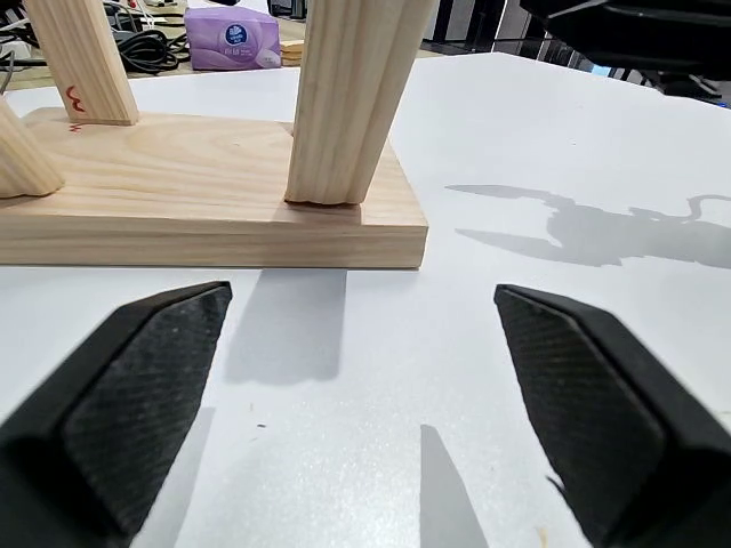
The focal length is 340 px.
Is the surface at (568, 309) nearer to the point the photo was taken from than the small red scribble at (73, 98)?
Yes.
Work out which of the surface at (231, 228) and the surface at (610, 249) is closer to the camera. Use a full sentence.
When the surface at (231, 228) and the surface at (610, 249) are compared by distance to the camera, the closer is the surface at (231, 228).
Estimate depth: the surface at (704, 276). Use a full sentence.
The z-distance from the camera to the surface at (704, 276) is 203 mm.
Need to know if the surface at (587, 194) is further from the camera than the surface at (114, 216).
Yes.
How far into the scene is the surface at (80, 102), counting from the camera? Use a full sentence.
The camera sees the surface at (80, 102) at a depth of 213 mm.
